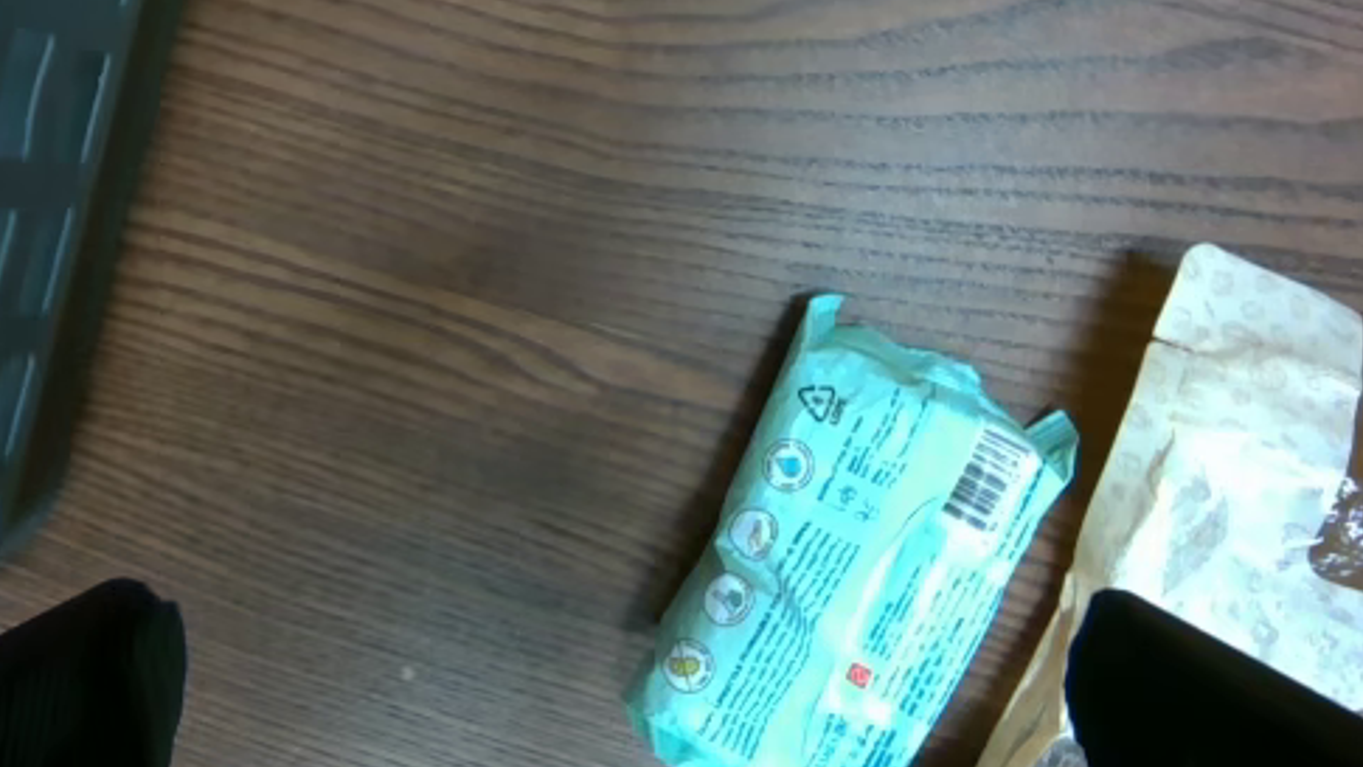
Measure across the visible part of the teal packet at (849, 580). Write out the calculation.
Physical span ~ 7.2 cm
Edge pixels: (723, 514), (976, 648)
Span in pixels = sqrt((976 - 723)**2 + (648 - 514)**2) = 286 px
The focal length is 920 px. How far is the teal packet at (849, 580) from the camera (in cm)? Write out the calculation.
Distance = focal length * physical span / span in pixels = 920 * 7.2 / 286 = 23.2 cm
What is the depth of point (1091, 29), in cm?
23.6
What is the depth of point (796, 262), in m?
0.246
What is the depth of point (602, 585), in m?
0.257
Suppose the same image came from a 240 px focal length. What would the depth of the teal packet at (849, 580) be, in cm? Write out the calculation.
Distance = focal length * physical span / span in pixels = 240 * 7.2 / 286 = 6.0 cm
